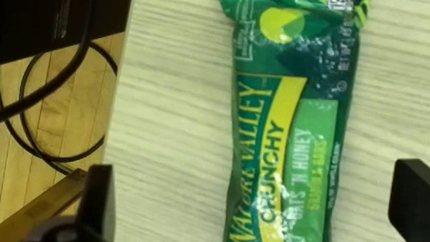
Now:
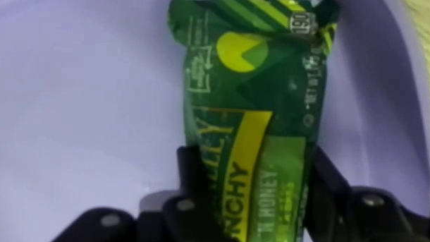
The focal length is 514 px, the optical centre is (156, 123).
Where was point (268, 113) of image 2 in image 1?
moved
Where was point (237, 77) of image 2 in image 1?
moved
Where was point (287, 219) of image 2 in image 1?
moved
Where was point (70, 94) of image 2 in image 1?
out of view
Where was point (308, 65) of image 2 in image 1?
moved
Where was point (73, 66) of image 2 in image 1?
out of view
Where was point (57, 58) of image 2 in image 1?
out of view
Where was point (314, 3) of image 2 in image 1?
moved
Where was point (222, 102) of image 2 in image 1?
moved
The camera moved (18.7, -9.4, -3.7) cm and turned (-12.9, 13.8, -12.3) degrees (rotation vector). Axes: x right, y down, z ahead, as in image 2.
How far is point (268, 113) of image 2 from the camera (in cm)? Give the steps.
In image 1: it moved, so can't triangulate
Depth by eye: about 14.2 cm
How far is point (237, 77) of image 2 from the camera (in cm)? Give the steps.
In image 1: it moved, so can't triangulate
Depth by eye: about 14.0 cm
